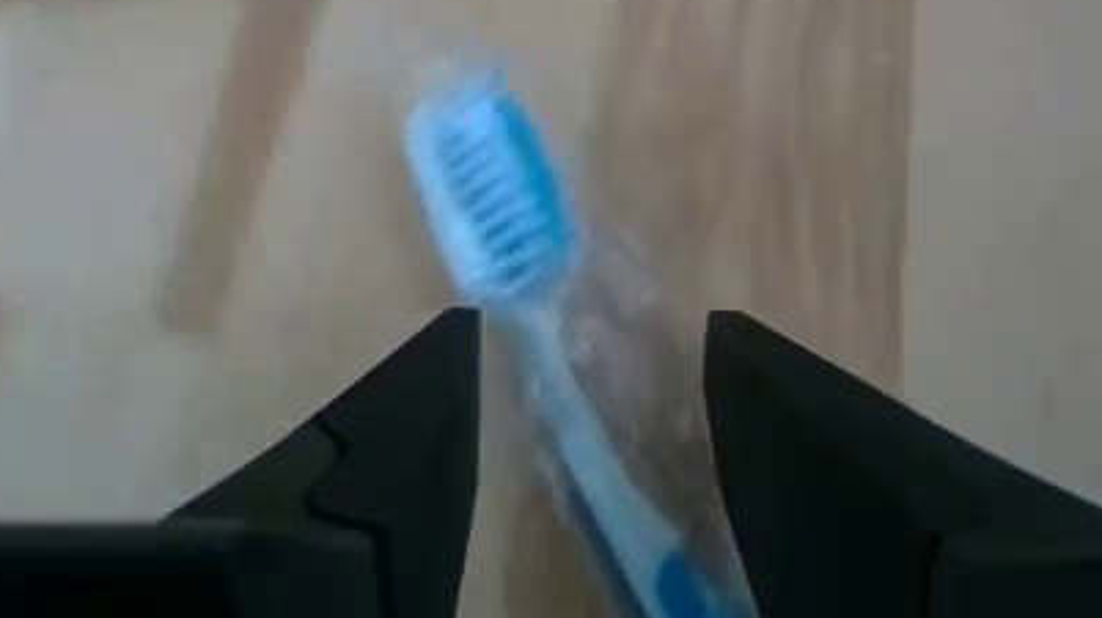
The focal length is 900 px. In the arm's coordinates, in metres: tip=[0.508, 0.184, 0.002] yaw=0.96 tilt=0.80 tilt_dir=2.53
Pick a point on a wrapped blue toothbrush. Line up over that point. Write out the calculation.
Wrapped blue toothbrush: pixel (507, 218)
Where the gripper would land: (587, 361)
Offset right in the picture ~ -0.011 m
Offset up in the picture ~ 0.016 m
Picture right, in the arm's axes = (cos(yaw), sin(yaw)) = (cos(0.96), sin(0.96)) = (0.574, 0.819)
Picture up, in the arm's axes = (-sin(yaw), cos(yaw)) = (-0.819, 0.574)
Move = offset right * picture right + offset up * picture up = -0.011 * (0.574, 0.819) + 0.016 * (-0.819, 0.574) = (-0.019, 0.000) m
Target = tip + move = (0.508, 0.184) + (-0.019, 0.000) = (0.489, 0.184) m
Length of the move = sqrt((-0.019)**2 + 0.000**2) = 0.019 m
Already lined up (within 0.02 m)? 0.019 < 0.02, so yes
